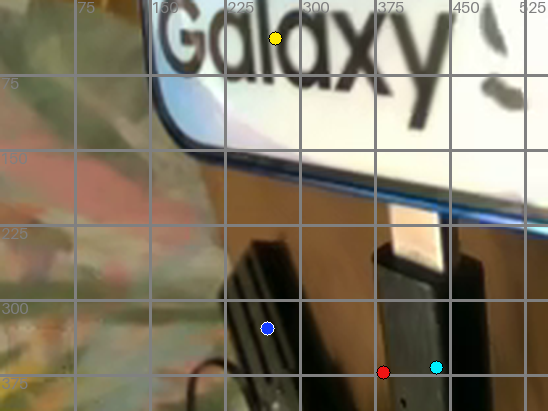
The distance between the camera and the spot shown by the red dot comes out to 49 cm.
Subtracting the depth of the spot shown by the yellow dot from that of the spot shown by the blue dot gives 47 cm.
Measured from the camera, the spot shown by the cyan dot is 9 cm away.
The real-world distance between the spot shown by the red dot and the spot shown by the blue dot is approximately 10 cm.
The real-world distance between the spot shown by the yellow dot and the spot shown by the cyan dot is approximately 4 cm.
